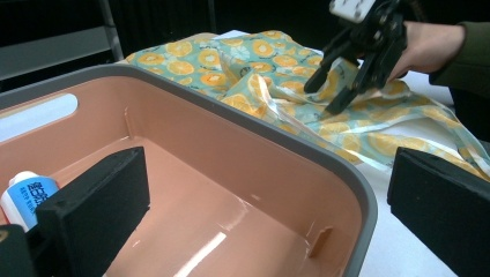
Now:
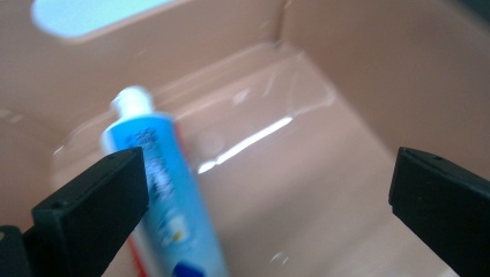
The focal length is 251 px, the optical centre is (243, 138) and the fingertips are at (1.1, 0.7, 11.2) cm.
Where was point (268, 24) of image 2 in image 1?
[120, 127]
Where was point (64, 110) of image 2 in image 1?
out of view
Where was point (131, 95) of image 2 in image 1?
[23, 173]
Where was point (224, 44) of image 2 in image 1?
[93, 142]
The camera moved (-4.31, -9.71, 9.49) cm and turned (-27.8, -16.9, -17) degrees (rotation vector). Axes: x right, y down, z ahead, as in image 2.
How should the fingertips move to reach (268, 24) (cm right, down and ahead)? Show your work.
Match in image 1: (120, 127)
Lens distortion: small
With the camera's turn undone = (120, 127) rotated by (27.8, 16.9, 17) degrees = (217, -30)
Shift in y = -30 - 24 = -54 px
Pixels from centre = -30 - 138 = -168 px
Depth = (focal length * move down - pixels from centre * move ahead) / shift = (251 * (-9.71) - (-168) * 9.49) / (-54) = (-2437.21 - (-1594.32)) / (-54) = -842.89 / (-54) = 15.6 cm
Right of the camera = (x - centre x) * depth / focal length = (268 - 243) * 15.6 / 251 = 1.6 cm
Down from the camera = (y - centre y) * depth / focal length = (24 - 138) * 15.6 / 251 = -7.1 cm
From the fingertips = (right, down, depth) - fingertips = (1.6, -7.1, 15.6) - (1.1, 0.7, 11.2) = (0.5, -7.8, 4.4) cm
Would closing now pinch that exact spot? no
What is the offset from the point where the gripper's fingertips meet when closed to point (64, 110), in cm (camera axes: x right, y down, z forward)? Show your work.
Match in image 1: out of view, so can't triangulate
Depth ≈ 13.8 cm
Right of the camera ≈ -10.0 cm
Down from the camera ≈ -1.5 cm
From the fingertips = (right, down, depth) - fingertips = (-10.0, -1.5, 13.8) - (1.1, 0.7, 11.2) = (-11.1, -2.2, 2.6) cm
Would closing now pinch that exact spot? no
